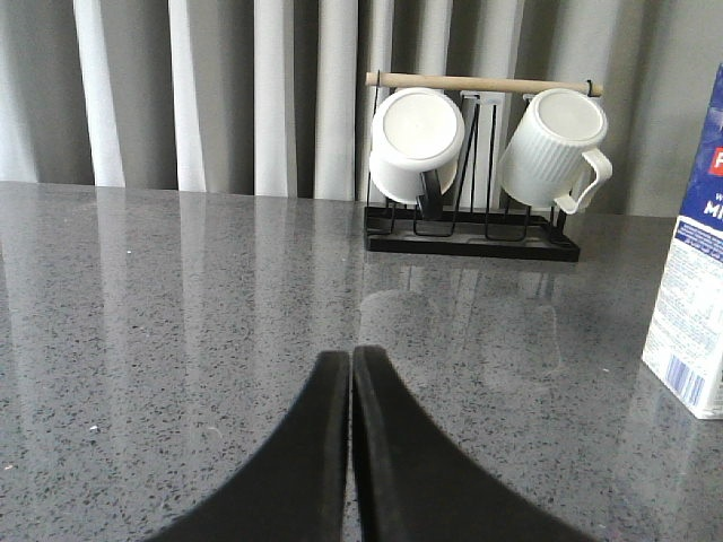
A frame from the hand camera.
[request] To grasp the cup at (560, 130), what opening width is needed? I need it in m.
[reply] about 0.096 metres
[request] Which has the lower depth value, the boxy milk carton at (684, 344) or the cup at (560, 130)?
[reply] the boxy milk carton
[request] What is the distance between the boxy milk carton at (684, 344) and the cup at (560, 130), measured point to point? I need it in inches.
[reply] about 9.3 inches
